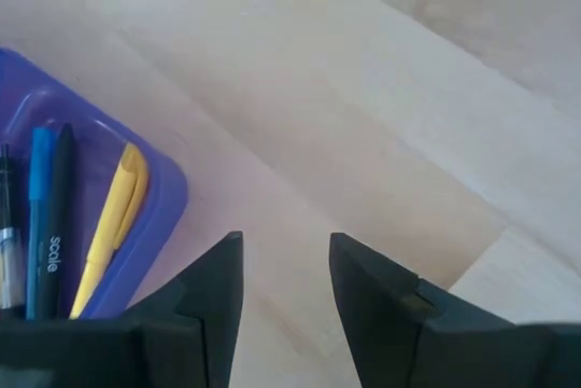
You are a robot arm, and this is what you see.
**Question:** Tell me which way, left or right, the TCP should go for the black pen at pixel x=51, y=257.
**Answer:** Left.

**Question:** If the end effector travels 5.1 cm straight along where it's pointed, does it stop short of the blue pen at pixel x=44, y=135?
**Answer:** Yep.

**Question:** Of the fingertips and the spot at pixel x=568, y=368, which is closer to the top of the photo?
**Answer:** The fingertips.

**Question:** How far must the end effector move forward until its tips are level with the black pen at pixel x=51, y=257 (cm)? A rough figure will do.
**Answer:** 7 cm.

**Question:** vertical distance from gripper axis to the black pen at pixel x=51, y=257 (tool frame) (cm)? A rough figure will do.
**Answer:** Down: 4 cm.

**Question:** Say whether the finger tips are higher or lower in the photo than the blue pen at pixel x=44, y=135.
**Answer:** Lower.

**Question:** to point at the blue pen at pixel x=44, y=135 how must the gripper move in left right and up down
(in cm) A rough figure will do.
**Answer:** Left: 13 cm, up: 2 cm.

